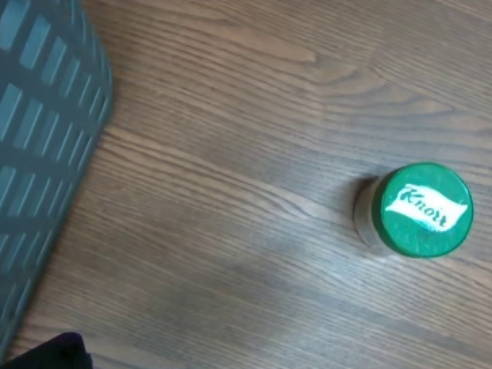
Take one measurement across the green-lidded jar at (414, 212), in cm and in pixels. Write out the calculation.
Physical size ≈ 6.3 cm
Opposite edges: (414, 164), (414, 257)
Size in the image = 257 − 164 = 93 px
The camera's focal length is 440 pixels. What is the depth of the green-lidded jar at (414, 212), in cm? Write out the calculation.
Depth = focal length × physical size ÷ size in the image = 440 × 6.3 ÷ 93 = 29.8 cm
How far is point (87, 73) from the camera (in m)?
0.272
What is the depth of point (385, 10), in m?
0.394
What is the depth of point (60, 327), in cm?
34.9
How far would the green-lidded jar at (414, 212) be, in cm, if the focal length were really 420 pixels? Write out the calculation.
Depth = focal length × physical size ÷ size in the image = 420 × 6.3 ÷ 93 = 28.5 cm
